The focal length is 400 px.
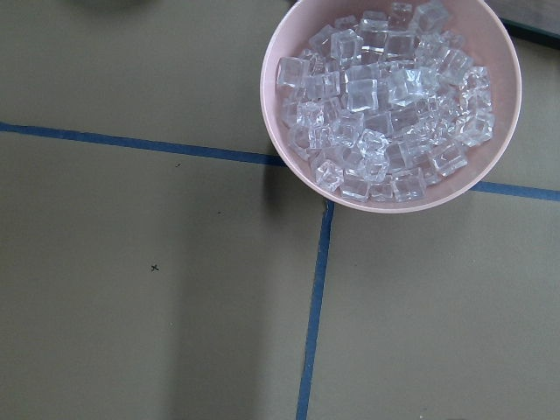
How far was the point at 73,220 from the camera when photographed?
423 mm

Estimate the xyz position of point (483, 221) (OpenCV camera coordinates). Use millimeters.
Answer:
(201, 13, 402)

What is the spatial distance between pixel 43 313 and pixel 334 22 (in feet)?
1.33

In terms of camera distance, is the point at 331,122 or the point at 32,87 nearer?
the point at 331,122

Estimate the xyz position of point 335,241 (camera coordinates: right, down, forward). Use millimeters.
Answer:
(55, 33, 407)

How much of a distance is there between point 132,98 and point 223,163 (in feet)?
0.40

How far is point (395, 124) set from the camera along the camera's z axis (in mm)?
350

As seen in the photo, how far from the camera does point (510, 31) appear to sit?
0.41m

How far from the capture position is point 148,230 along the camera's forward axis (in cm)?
41.8

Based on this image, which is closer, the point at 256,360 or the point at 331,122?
the point at 331,122

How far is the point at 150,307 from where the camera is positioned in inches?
16.20

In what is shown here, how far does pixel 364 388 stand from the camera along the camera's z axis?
15.53 inches

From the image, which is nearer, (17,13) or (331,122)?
(331,122)

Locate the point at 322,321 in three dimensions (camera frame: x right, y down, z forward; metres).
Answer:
(0.041, 0.112, 0.402)

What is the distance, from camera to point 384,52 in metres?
0.36

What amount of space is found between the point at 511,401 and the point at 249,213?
0.31m

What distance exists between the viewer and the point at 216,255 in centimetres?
41.3

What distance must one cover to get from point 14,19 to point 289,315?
440 mm

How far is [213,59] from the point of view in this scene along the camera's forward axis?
1.410 feet

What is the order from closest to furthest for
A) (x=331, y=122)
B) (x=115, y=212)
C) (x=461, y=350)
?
(x=331, y=122) → (x=461, y=350) → (x=115, y=212)

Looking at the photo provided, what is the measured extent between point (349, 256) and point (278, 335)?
0.11 metres

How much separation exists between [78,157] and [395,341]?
1.238 feet

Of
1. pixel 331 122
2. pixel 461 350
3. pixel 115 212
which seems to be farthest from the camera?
pixel 115 212
